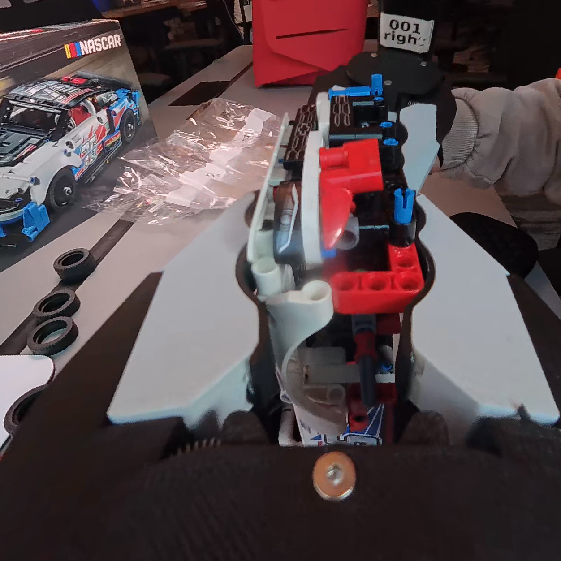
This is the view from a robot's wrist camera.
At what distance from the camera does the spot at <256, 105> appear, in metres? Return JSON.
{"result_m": 0.902}
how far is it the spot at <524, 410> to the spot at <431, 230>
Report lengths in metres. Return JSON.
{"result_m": 0.056}
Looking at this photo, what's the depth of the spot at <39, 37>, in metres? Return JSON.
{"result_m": 0.491}
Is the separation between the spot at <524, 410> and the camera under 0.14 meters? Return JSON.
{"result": true}
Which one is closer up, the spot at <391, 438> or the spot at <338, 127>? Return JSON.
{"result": "spot at <338, 127>"}
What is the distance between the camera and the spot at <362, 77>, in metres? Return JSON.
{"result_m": 0.239}
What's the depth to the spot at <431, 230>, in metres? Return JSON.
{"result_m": 0.101}
